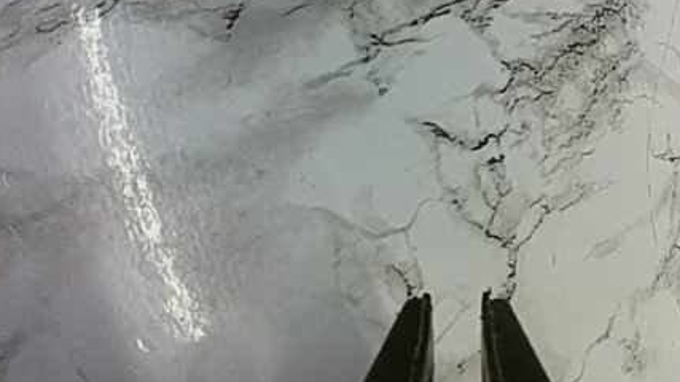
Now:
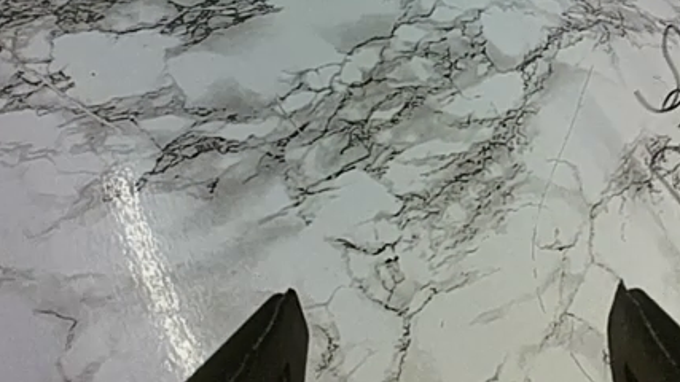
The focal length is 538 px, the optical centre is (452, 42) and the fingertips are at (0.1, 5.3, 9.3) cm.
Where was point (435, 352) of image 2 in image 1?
[544, 301]
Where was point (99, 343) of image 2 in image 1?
[17, 303]
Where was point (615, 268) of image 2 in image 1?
out of view
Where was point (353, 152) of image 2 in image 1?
out of view
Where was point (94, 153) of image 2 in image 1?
out of view
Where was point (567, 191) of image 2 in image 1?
[676, 87]
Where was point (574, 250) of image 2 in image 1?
out of view
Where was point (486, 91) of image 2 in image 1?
out of view
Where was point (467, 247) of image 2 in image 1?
[583, 147]
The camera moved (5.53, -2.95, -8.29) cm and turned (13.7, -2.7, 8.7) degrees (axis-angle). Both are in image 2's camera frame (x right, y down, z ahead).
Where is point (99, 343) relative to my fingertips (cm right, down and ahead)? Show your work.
Same point in image 1: (17, 303)
Lens distortion: too large to triangulate
Depth by eye: about 14.3 cm
Right of the camera: about -12.6 cm
Down from the camera: about 10.8 cm
Offset = (right, down, depth) - fingertips = (-12.6, 10.8, 14.3) - (0.1, 5.3, 9.3) = (-12.7, 5.5, 5.0) cm
Between the fingers? no
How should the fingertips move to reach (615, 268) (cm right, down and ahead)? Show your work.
Same point in image 1: out of view, so can't triangulate
Depth by eye: about 28.6 cm
Right of the camera: about 9.5 cm
Down from the camera: about 13.2 cm
Offset = (right, down, depth) - fingertips = (9.5, 13.2, 28.6) - (0.1, 5.3, 9.3) = (9.4, 7.9, 19.3) cm
Between the fingers? no
